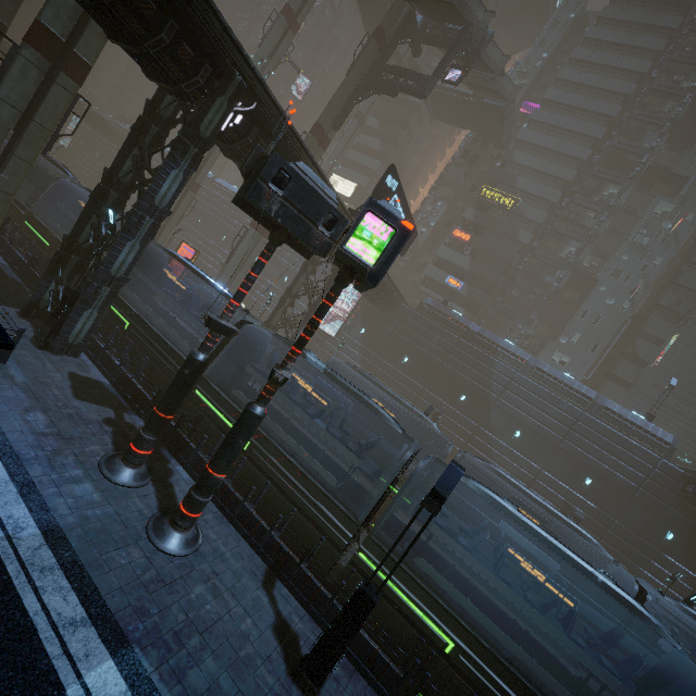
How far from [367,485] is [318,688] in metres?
10.3

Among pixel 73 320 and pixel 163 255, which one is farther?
pixel 163 255

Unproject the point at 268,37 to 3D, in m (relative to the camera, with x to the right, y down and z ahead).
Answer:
(-7.39, -28.69, 32.16)

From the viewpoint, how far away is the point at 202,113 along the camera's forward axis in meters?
12.1

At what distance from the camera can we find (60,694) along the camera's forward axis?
16.8 ft

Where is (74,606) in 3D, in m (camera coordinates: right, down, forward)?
(-4.88, 4.60, 6.20)

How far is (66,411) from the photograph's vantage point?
10.5 meters

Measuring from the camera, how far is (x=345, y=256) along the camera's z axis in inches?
292

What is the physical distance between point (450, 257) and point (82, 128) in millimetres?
70234

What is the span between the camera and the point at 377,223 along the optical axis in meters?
7.15

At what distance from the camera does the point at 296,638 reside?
8.28 m

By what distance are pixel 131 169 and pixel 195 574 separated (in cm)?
1439

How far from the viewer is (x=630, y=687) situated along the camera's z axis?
9078 millimetres

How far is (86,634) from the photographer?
19.5 ft

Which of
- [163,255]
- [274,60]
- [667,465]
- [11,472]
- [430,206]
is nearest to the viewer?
[11,472]

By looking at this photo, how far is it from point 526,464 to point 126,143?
34276mm

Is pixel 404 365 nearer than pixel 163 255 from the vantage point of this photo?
No

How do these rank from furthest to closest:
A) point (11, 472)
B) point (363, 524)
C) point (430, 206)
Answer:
point (430, 206), point (363, 524), point (11, 472)

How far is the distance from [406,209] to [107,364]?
17618 mm

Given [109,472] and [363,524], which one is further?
[363,524]

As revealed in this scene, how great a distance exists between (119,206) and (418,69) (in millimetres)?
49038

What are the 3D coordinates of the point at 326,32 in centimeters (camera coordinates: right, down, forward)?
(-403, -5997, 6606)

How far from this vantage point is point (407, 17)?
28750 millimetres
